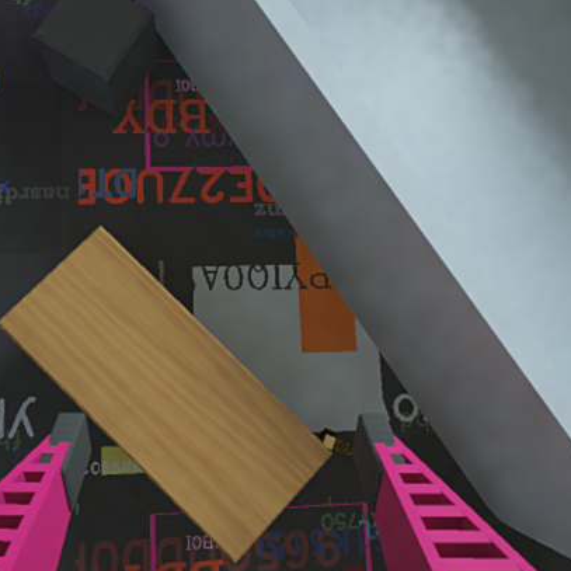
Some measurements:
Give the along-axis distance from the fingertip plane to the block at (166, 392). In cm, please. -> Approximately 3.1cm.
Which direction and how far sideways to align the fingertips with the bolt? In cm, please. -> Right 4.5cm.
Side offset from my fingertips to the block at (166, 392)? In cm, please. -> Left 1.8cm.
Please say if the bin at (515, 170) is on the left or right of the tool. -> Right.
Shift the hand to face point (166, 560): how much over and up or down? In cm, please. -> Left 2.1cm and down 9.0cm.
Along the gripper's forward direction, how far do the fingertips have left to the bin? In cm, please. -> Approximately 12.5cm.
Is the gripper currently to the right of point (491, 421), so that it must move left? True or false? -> False.
